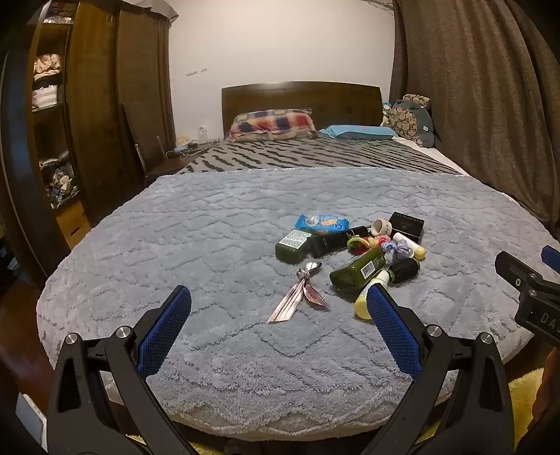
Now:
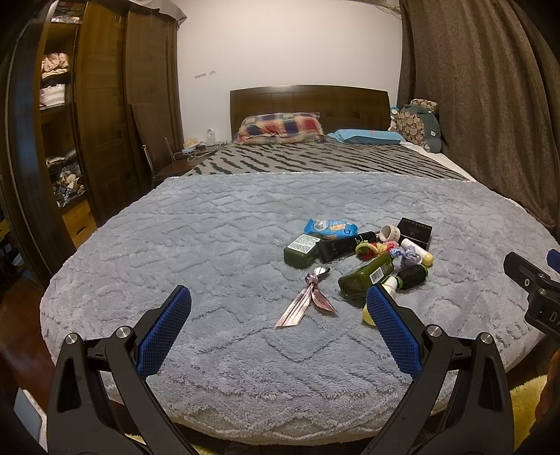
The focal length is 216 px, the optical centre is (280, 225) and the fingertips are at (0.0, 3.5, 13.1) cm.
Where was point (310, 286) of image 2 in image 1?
[302, 281]
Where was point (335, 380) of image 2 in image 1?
[328, 374]
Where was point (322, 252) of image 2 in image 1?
[313, 247]
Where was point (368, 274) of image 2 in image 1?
[359, 268]
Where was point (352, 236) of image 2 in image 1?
[344, 231]
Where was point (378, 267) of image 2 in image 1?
[369, 261]
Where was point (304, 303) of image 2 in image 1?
[296, 298]
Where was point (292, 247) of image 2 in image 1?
[284, 243]
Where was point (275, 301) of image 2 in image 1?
[267, 296]
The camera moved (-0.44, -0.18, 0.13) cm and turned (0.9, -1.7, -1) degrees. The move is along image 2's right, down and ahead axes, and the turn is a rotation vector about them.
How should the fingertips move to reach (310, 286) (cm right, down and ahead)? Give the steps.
Match in image 1: (302, 281)
Lens distortion: small
Corrected for the turn = (302, 281) rotated by (-0.9, 1.7, 1) degrees = (308, 285)
Disparity in x = 308 - 310 = -2 px, too small to triangulate
Depth by eye ≈ 27.9 cm
Right of the camera ≈ 4.1 cm
Down from the camera ≈ 8.1 cm
From the fingertips = (right, down, depth) - fingertips = (4.1, 8.1, 27.9) - (0.0, 3.5, 13.1) = (4.1, 4.6, 14.8) cm
Between the fingers? no
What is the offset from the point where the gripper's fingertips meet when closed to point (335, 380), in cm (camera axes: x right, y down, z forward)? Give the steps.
Match in image 1: (328, 374)
Lens distortion: too large to triangulate
Depth by eye ≈ 17.0 cm
Right of the camera ≈ 5.6 cm
Down from the camera ≈ 15.6 cm
From the fingertips = (right, down, depth) - fingertips = (5.6, 15.6, 17.0) - (0.0, 3.5, 13.1) = (5.6, 12.1, 3.9) cm
Between the fingers? no
